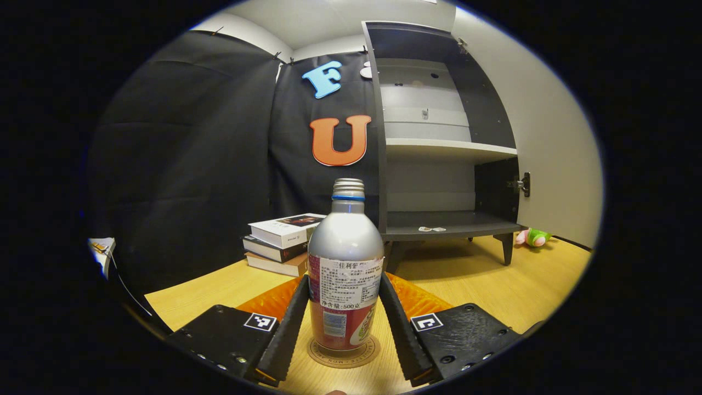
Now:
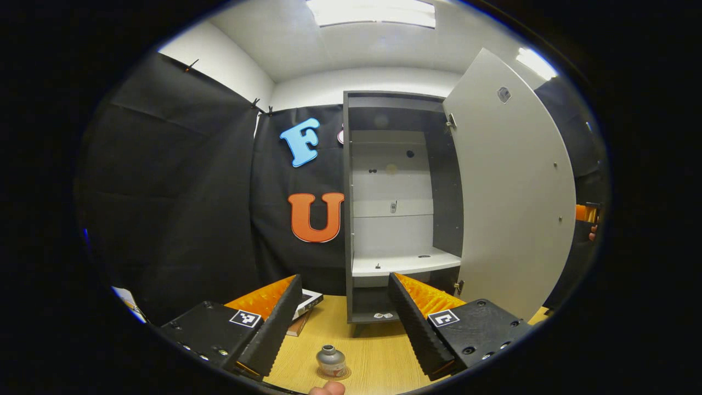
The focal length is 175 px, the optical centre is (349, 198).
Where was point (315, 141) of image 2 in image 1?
[337, 77]
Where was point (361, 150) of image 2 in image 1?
[385, 70]
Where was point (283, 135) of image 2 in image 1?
[305, 75]
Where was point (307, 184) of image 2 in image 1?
[331, 111]
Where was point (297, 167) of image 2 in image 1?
[320, 98]
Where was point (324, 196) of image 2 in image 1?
[349, 119]
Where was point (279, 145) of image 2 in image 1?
[301, 83]
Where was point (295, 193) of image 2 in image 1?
[317, 119]
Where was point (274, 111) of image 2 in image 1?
[295, 60]
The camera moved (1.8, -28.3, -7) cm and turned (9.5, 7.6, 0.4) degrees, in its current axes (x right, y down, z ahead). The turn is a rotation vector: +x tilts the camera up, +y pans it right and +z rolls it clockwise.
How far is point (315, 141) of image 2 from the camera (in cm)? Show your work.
In image 1: (337, 77)
Lens distortion: too large to triangulate
Depth by eye ~ 97.2 cm
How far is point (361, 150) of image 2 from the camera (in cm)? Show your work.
In image 1: (385, 70)
Lens distortion: too large to triangulate
Depth by eye ~ 70.0 cm
